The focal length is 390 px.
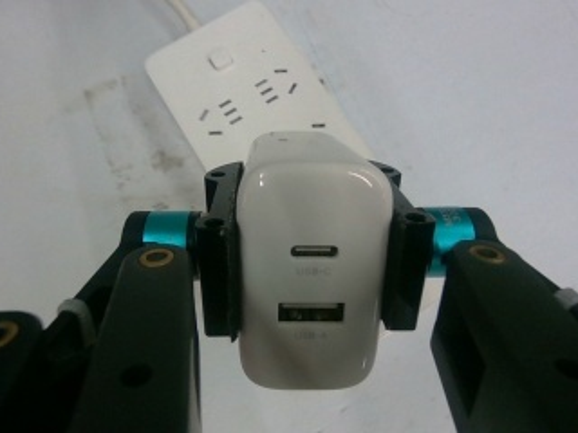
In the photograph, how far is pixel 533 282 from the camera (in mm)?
71

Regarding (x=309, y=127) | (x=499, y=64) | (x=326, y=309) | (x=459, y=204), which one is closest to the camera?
(x=326, y=309)

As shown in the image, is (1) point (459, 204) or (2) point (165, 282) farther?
(1) point (459, 204)

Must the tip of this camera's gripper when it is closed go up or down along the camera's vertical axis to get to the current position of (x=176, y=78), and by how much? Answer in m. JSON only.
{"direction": "up", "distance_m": 0.091}

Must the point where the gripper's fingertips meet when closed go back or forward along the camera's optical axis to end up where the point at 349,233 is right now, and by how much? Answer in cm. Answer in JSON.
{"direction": "back", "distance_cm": 2.5}

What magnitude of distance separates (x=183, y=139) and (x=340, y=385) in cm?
20.3

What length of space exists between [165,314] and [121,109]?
9.42 inches

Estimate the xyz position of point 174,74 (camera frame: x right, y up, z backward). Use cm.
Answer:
(-7.0, 8.7, -23.6)

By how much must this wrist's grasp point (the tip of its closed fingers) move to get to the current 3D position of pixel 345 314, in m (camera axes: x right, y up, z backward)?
(0.011, -0.017, 0.020)

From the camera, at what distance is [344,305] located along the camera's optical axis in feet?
0.302

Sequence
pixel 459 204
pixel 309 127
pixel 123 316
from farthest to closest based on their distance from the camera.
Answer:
1. pixel 459 204
2. pixel 309 127
3. pixel 123 316

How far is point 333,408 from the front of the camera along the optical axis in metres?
0.226

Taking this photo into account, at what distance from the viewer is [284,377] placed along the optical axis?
0.319 feet

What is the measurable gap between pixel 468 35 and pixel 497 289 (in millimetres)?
267

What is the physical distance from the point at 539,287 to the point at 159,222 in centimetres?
7.8

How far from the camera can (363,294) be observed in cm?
9.2

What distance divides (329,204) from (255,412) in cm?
18.3

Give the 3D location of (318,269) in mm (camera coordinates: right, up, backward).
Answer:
(7, -12, -89)

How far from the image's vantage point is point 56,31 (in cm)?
27.2

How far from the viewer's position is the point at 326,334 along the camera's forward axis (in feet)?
0.308

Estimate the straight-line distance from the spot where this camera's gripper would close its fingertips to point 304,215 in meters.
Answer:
0.028

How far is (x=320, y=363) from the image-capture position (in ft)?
0.315

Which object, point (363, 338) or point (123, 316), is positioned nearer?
point (123, 316)

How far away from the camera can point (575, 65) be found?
275mm

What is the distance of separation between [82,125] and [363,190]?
0.240 meters

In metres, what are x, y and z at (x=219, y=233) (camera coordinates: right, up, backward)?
(-0.015, -0.004, -0.083)

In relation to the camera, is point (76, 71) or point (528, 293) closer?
point (528, 293)
